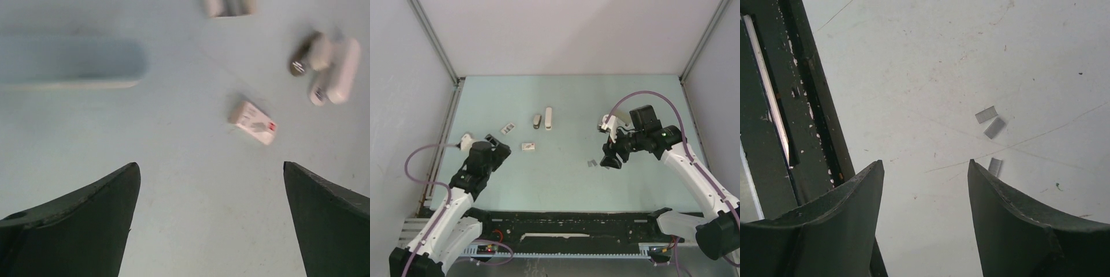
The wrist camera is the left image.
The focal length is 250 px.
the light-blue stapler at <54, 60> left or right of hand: Left
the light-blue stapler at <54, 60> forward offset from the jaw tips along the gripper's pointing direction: 8.9 centimetres
